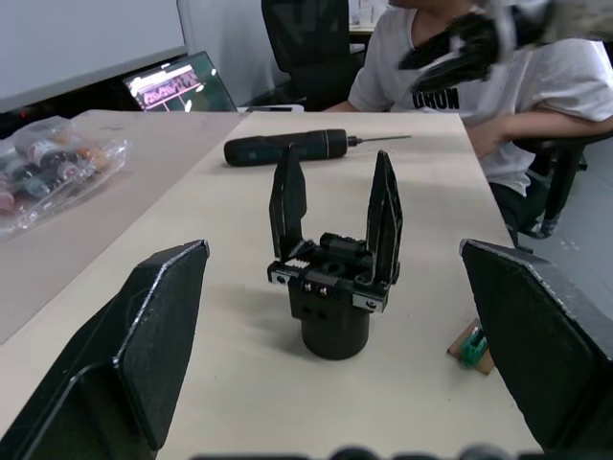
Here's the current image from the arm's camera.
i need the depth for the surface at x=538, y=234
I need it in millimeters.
Roughly 1050 mm from the viewpoint.
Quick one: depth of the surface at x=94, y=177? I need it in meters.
That's 0.469 m.
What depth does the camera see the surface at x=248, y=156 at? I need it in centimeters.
It's about 52.0 cm away.
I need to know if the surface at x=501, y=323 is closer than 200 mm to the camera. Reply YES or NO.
YES
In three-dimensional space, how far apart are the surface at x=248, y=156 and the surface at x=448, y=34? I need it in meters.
Around 0.283 m.
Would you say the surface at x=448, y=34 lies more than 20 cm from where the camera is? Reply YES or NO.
YES
